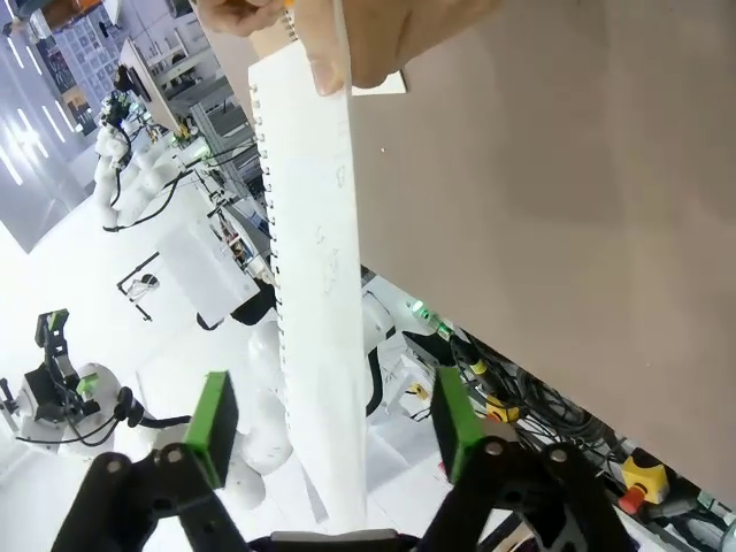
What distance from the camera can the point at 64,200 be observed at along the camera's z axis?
12.728ft

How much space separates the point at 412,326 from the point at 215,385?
71.3cm

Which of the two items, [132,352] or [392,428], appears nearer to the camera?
[392,428]

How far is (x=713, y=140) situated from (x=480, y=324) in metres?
0.357

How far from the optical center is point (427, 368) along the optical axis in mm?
1125

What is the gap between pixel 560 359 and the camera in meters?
0.374

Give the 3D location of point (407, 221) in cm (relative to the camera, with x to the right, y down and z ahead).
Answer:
(4.3, -7.1, 46.4)

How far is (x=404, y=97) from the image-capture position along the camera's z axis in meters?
0.319

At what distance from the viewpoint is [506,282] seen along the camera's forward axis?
374 mm

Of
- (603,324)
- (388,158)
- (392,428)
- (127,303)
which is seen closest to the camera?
(603,324)

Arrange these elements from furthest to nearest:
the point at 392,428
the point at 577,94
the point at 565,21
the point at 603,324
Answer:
the point at 392,428 > the point at 603,324 > the point at 577,94 > the point at 565,21

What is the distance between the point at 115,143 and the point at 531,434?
223.0 centimetres

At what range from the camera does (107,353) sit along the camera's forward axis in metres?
2.666

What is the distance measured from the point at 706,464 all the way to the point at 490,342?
0.289m

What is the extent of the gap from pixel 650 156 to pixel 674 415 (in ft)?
0.729

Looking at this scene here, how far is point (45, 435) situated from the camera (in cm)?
42.7

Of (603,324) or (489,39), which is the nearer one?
(489,39)

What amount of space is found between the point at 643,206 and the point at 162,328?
3.055m

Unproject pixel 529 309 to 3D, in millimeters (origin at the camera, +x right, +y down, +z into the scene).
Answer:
(150, 23, 371)

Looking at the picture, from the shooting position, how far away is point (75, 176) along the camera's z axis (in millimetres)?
3944

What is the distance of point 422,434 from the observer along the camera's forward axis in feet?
3.274

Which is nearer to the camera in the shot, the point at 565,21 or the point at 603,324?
the point at 565,21

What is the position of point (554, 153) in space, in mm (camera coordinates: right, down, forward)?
(115, -82, 233)
